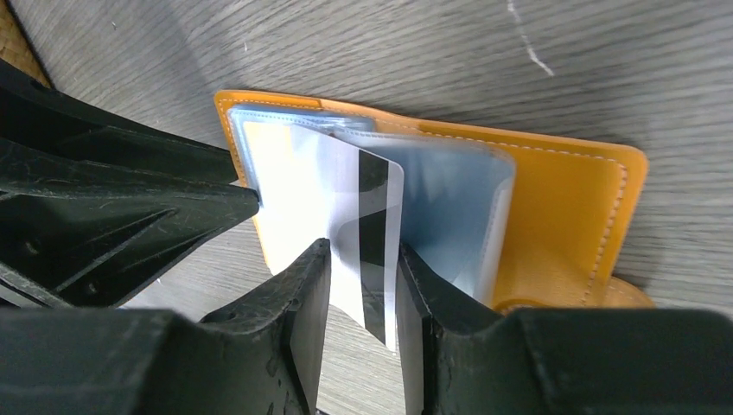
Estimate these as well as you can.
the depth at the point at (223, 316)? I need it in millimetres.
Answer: 74 mm
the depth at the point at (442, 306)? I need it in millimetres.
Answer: 83 mm
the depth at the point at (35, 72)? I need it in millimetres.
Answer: 270 mm
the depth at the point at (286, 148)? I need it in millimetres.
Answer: 152 mm
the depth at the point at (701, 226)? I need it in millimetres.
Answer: 89 mm
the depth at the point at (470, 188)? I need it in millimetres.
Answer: 112 mm
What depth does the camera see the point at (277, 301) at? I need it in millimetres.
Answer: 86 mm
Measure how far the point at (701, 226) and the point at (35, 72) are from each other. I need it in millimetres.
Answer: 385 mm
